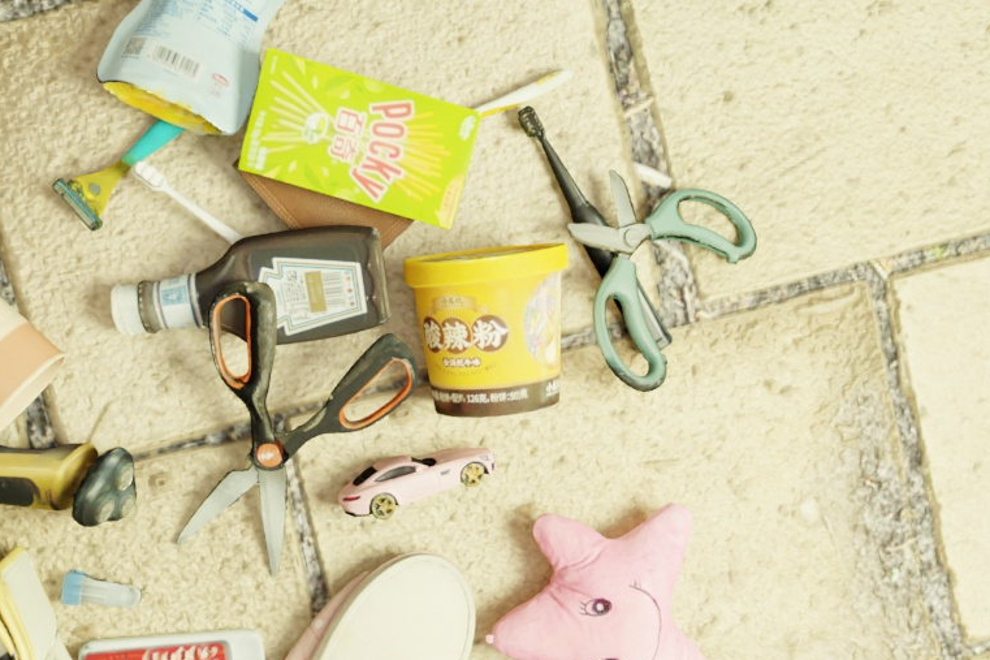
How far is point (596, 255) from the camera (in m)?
0.905
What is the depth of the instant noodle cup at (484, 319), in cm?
86.9
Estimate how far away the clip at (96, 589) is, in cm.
87.7
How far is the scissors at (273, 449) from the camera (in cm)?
85.7
